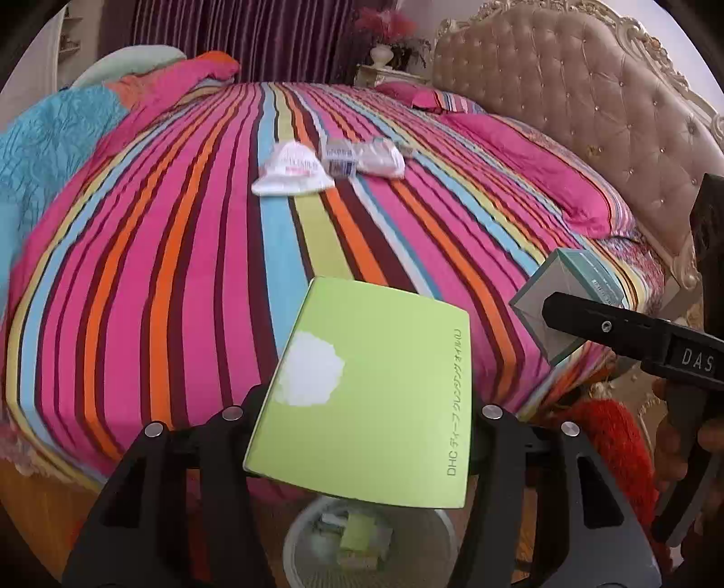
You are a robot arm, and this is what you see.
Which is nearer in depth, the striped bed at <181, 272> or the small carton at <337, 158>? striped bed
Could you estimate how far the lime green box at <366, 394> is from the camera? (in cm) 7.5
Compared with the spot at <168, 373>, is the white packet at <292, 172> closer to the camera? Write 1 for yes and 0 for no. 0
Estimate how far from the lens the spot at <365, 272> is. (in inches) 9.0
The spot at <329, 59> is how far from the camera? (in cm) 197.6
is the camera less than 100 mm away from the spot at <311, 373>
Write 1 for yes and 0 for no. 1
